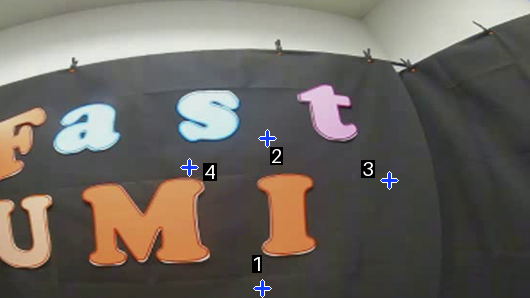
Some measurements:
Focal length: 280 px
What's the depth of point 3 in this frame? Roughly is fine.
92 centimeters

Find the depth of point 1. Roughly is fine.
77 centimeters

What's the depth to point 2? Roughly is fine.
91 centimeters

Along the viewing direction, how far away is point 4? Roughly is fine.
85 centimeters

